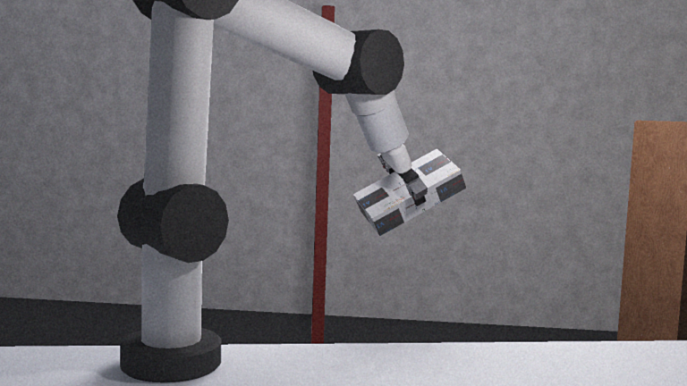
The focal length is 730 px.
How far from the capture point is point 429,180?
119.1 cm

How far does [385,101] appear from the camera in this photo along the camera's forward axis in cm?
109.6

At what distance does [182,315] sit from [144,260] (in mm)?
82

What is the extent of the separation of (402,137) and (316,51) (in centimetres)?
21.7

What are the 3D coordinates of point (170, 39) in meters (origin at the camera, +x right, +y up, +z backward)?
(-0.202, 0.179, -0.859)

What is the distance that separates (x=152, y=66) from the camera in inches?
34.39

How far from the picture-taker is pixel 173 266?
0.88 meters

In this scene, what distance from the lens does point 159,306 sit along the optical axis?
34.94 inches

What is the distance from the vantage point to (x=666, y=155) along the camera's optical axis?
161.6 cm

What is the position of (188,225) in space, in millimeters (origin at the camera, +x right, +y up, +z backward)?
(-183, -39, -868)

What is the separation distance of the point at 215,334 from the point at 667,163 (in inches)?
44.72

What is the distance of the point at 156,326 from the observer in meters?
0.89

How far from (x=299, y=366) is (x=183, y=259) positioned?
0.687 feet

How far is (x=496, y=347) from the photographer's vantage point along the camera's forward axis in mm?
1047

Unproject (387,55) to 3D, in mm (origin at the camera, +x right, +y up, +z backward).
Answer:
(65, 200, -1063)

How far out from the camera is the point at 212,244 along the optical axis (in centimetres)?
89.4

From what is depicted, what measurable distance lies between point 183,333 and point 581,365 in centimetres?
52.8
